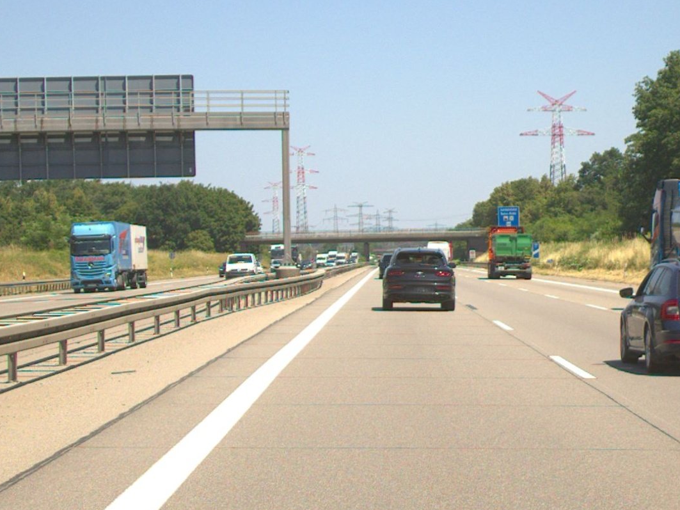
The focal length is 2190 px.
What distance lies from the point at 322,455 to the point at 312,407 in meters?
5.25

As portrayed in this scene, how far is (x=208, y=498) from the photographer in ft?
44.9

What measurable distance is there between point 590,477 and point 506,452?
2.00 meters

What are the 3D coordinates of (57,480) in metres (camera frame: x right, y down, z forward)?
(-1.89, 1.50, 14.75)

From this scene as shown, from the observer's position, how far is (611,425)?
19698 millimetres

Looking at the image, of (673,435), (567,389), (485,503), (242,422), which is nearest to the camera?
(485,503)

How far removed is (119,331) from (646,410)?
13.7 metres

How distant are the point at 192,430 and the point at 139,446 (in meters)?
1.68

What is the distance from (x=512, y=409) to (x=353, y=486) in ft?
22.8

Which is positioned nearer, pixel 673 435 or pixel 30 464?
pixel 30 464

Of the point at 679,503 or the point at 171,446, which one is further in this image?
the point at 171,446

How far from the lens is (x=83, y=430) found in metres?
18.8

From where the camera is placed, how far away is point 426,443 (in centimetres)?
1773

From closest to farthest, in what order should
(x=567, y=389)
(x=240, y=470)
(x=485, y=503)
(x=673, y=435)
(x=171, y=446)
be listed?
(x=485, y=503) → (x=240, y=470) → (x=171, y=446) → (x=673, y=435) → (x=567, y=389)

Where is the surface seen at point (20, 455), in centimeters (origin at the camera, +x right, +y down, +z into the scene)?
(-241, 150, 1658)

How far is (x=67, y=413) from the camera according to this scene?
20.7 m

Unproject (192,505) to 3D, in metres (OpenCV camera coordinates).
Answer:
(-0.90, 1.51, 13.32)

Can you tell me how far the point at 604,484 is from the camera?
48.1 ft

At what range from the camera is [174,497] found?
45.3 feet

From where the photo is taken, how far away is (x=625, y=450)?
17232 mm

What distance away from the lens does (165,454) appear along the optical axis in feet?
54.9

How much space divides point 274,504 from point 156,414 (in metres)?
7.43

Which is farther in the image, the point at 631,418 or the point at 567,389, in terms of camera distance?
the point at 567,389
